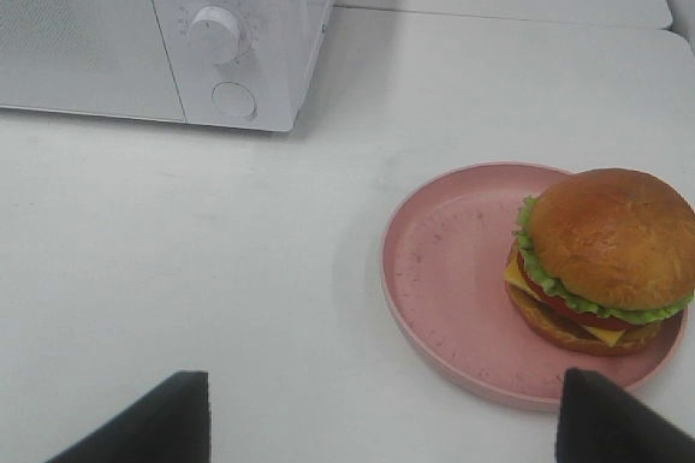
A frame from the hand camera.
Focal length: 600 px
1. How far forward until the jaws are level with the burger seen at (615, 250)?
20.7 centimetres
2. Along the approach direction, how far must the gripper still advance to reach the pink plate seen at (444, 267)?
29.4 centimetres
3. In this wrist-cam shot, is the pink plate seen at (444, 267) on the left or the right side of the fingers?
right
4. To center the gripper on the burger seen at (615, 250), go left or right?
right
